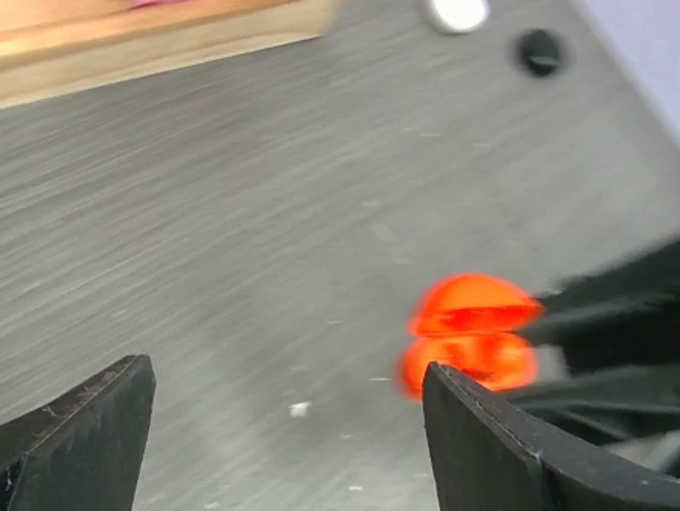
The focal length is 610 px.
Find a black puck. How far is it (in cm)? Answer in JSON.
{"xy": [542, 51], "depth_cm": 56.4}
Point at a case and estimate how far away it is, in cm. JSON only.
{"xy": [471, 334], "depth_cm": 21.6}
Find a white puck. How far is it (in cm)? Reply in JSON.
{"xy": [457, 5], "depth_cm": 54.6}
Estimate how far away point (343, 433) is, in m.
0.402
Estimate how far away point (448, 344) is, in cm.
21.4
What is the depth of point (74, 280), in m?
0.375
